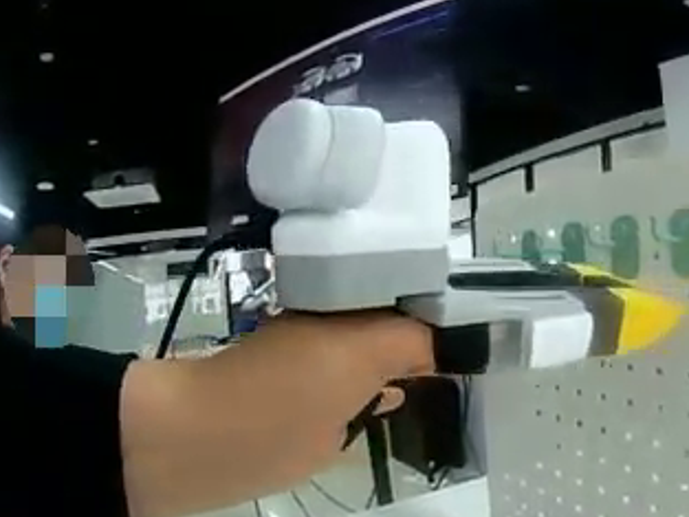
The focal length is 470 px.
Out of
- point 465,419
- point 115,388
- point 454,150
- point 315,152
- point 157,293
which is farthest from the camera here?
point 157,293

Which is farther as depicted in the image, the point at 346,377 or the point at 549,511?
the point at 549,511

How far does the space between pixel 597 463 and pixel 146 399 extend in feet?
1.024

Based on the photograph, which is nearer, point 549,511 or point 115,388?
point 115,388

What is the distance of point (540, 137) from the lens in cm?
410.4

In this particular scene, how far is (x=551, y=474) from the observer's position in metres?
0.338

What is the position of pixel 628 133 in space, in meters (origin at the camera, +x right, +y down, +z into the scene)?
(2.254, -1.183, 3.328)

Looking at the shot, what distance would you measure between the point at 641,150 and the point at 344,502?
342.8 centimetres

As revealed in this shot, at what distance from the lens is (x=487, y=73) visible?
329.0cm

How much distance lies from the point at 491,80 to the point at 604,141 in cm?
121.4

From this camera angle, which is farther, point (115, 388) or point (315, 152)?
point (115, 388)

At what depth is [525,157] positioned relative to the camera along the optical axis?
4.477 metres

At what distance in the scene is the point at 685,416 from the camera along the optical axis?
0.713 ft

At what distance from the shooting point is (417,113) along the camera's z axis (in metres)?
0.667

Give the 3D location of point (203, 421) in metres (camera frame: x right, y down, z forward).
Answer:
(-0.056, 0.056, 0.163)

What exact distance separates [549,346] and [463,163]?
48.6 cm

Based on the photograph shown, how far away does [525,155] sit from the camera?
447.1 centimetres

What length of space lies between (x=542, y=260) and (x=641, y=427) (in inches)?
6.28

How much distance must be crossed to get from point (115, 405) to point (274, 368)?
0.070 metres

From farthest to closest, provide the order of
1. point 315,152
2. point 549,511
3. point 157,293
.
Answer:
point 157,293
point 549,511
point 315,152

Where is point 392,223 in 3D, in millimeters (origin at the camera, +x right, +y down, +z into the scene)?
(16, -12, 156)

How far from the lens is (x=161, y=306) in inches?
243.37

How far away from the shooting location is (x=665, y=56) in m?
2.341
